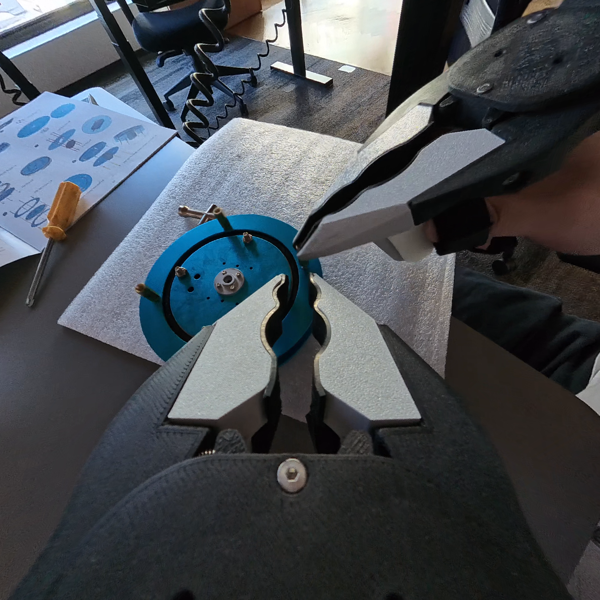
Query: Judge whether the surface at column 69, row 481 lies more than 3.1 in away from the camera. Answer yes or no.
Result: Yes
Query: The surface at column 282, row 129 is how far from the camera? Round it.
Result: 12 in
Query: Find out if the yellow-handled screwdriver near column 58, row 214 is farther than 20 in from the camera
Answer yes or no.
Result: No
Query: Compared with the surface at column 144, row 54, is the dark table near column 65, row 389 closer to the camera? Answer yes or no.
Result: Yes
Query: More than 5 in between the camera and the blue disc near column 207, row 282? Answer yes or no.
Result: Yes
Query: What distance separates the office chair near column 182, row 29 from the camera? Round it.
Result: 51 in
